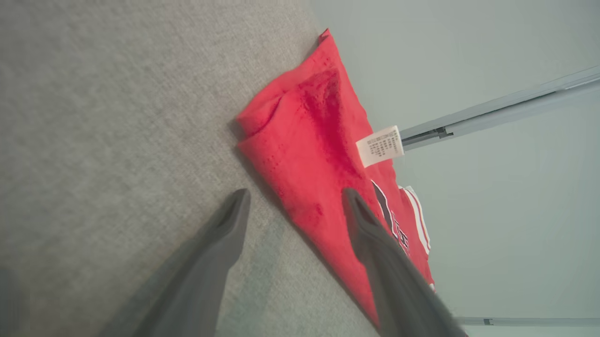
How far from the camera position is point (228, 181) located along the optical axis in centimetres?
10.0

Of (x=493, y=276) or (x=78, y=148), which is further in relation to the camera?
(x=493, y=276)

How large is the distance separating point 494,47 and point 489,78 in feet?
0.22

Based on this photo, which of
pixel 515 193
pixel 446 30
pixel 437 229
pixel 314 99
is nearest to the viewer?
pixel 314 99

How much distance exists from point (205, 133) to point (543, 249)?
1076mm

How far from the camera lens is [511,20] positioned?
1.461ft

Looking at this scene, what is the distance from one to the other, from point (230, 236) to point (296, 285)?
64mm

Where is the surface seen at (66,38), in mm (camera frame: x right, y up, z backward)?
(-70, 38, -65)

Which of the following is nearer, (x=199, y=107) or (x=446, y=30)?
(x=199, y=107)

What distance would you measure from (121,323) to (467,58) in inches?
26.89

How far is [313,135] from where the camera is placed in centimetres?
14.0

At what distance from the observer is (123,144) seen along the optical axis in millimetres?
72

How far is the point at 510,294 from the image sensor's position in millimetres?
846

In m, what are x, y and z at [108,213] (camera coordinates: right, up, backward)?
(-0.055, -0.015, -0.066)

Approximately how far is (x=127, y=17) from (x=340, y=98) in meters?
0.11

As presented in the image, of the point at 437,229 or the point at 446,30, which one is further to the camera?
the point at 437,229

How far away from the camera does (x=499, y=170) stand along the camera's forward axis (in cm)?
62.6

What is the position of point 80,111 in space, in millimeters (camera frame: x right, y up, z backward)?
(-64, 15, -65)

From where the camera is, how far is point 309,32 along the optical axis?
23.6cm

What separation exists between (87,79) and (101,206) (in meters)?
0.04

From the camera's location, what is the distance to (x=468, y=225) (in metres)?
0.75

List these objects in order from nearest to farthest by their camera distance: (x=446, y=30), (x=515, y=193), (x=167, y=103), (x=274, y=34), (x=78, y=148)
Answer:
(x=78, y=148) < (x=167, y=103) < (x=274, y=34) < (x=446, y=30) < (x=515, y=193)

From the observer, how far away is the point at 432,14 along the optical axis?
0.48 m
